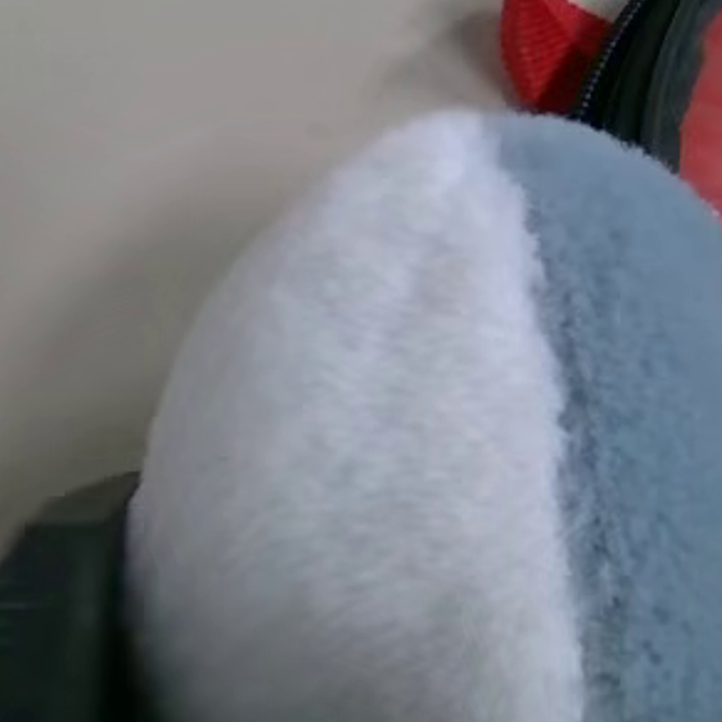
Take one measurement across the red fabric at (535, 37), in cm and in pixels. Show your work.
Real size: about 1.6 cm
Edges: (501, 22), (591, 63)
Size in pixels = sqrt((591 - 501)^2 + (63 - 22)^2) = 99 px
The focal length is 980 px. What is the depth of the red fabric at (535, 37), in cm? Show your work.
Distance = focal length * real size / size in pixels = 980 * 1.6 / 99 = 15.8 cm
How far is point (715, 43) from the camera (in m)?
0.156
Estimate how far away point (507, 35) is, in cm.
15.2
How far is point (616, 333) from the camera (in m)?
0.070
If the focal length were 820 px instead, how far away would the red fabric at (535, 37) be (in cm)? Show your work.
Distance = focal length * real size / size in pixels = 820 * 1.6 / 99 = 13.3 cm
